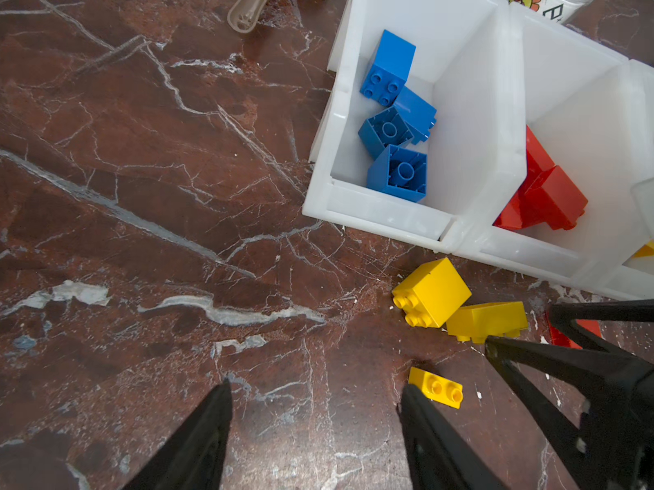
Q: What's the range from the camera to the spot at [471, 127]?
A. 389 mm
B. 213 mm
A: B
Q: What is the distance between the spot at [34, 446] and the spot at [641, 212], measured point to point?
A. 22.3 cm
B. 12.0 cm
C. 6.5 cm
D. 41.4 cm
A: D
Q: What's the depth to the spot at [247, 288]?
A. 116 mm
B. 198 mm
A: B
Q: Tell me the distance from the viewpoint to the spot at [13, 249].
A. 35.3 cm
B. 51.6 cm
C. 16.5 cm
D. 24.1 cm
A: C
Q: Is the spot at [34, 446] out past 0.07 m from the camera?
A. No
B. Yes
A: B
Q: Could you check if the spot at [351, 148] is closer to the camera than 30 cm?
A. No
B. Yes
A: B
